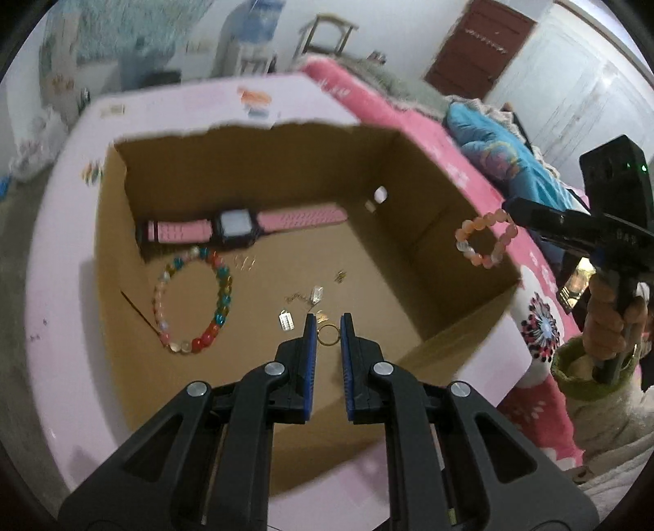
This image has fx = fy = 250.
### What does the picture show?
An open cardboard box holding a watch, a beaded bracelet and small jewelry pieces sits on a pale table, while a person's hand works a black gripper holding another beaded bracelet.

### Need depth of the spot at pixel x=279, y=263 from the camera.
0.239m

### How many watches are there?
There is one watch.

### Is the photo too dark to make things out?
No, the scene is lit well enough to see things clearly.

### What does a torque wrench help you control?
How tightly a bolt or nut is turned

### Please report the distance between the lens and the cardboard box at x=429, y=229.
0.270m

